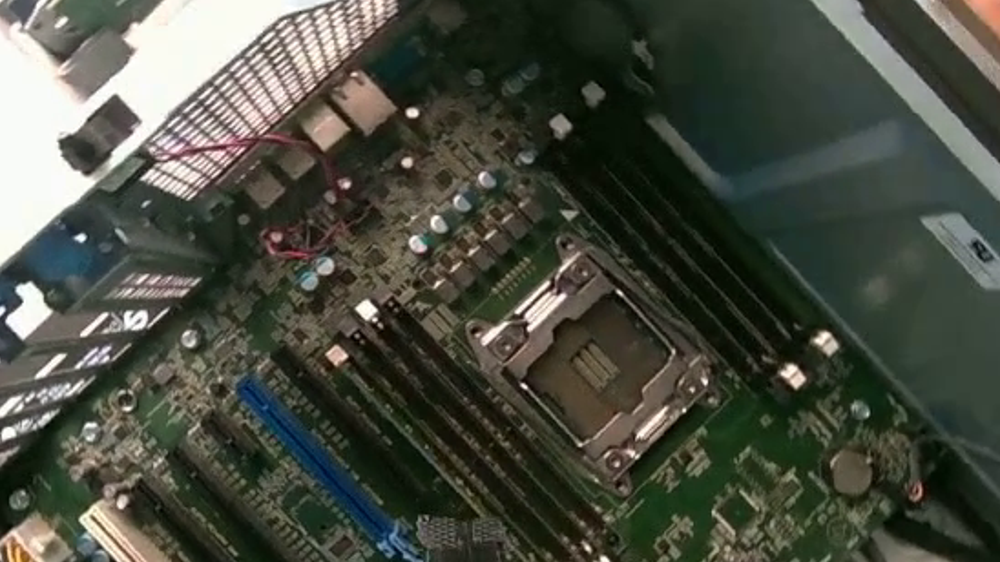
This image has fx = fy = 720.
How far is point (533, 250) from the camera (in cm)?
32.2
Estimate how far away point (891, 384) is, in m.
0.321
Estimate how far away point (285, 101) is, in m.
0.273
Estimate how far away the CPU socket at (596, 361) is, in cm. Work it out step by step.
Real span ≈ 8.4 cm
Endpoints: (527, 298), (669, 427)
Span in the image = √((669 - 527)² + (427 - 298)²) = 192 px
Depth = focal length × real span / span in the image = 720 × 8.4 / 192 = 31.5 cm
